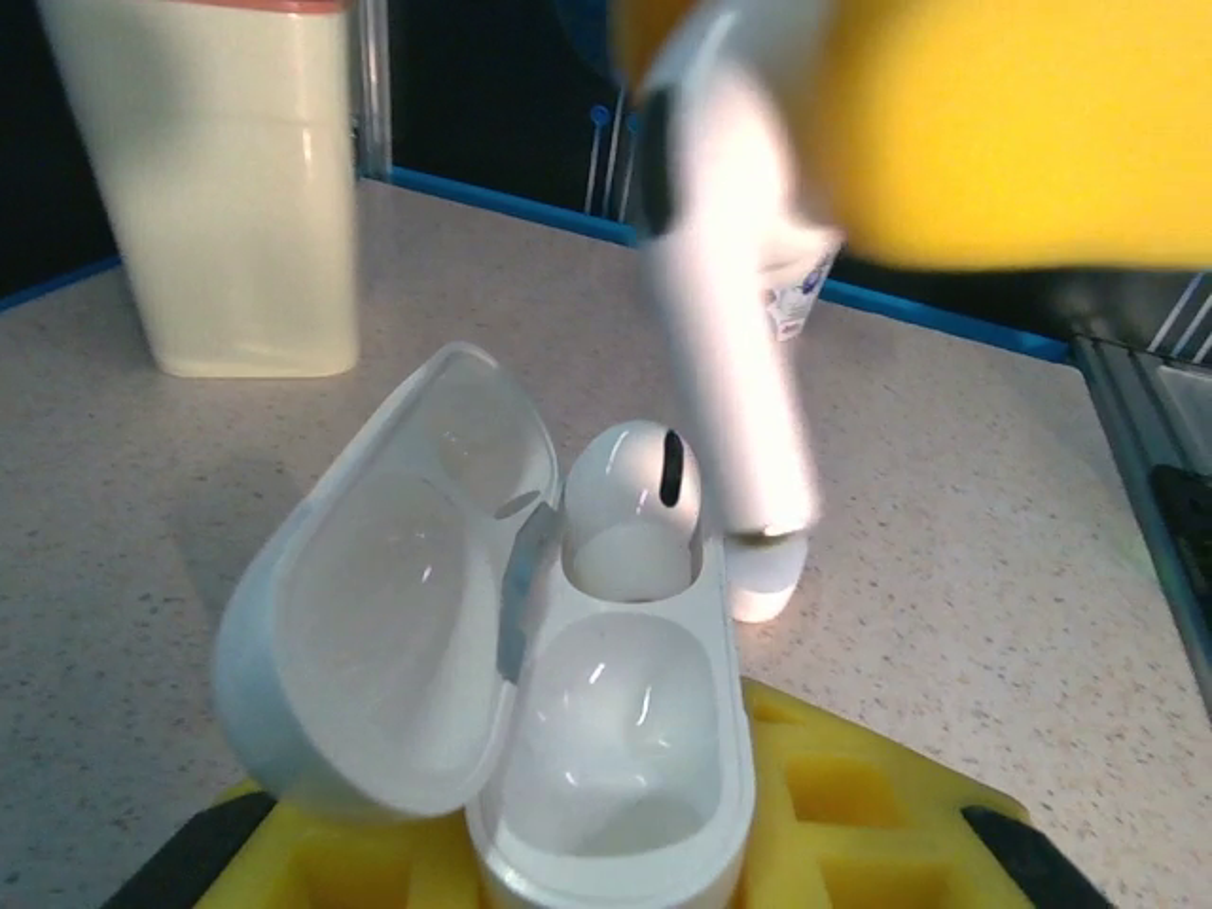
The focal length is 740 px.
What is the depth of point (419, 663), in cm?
5.5
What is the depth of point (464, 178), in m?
0.787
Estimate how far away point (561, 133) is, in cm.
72.5
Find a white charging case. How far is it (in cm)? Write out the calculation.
Pixel: (419, 667)
Edges: (297, 508), (739, 865)
Size in the image = √((739 - 297)² + (865 - 508)²) = 568 px
Real size ≈ 4.0 cm
Distance = focal length · real size / size in the image = 740 · 4.0 / 568 = 5.2 cm
